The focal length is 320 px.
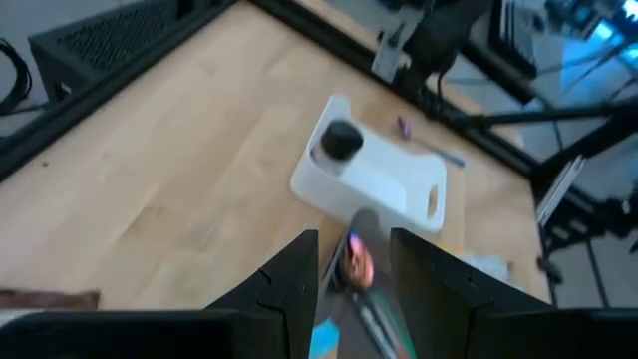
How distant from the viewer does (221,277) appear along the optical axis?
1.084ft

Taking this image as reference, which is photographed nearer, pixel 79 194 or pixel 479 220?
pixel 79 194

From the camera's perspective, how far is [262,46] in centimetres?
55.7

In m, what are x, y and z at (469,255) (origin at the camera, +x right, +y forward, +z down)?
(0.215, 0.468, 0.106)

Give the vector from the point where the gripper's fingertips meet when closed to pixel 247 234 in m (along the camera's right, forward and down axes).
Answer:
(-0.094, 0.258, 0.040)

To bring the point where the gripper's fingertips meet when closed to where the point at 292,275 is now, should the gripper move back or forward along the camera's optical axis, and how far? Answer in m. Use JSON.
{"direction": "back", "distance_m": 0.038}

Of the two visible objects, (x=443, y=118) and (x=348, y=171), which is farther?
(x=443, y=118)

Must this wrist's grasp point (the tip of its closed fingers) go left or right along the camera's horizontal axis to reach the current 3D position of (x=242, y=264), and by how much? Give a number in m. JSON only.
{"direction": "left", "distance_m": 0.095}

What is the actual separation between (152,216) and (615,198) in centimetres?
97.9

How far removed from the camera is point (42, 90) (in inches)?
47.19

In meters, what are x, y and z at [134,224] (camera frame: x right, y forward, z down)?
(-0.187, 0.320, 0.042)

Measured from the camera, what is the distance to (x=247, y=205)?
15.24 inches

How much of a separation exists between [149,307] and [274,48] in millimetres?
453

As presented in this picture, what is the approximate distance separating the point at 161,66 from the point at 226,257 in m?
0.283

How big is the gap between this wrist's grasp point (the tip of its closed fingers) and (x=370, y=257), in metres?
0.303

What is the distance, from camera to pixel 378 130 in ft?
1.888

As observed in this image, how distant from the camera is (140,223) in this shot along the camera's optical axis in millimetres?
323

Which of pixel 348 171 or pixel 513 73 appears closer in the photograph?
pixel 348 171

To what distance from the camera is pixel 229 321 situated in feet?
0.114

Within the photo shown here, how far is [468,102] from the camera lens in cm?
75.4

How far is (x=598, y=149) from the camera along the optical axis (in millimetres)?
617

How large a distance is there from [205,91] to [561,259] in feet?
8.277

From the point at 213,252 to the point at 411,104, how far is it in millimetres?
501

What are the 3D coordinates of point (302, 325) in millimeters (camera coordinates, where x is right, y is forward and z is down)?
(-4, 75, 33)

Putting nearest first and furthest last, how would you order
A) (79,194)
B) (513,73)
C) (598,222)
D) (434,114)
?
1. (79,194)
2. (434,114)
3. (598,222)
4. (513,73)

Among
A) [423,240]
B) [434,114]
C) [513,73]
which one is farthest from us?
[513,73]

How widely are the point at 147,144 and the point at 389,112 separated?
1.390 ft
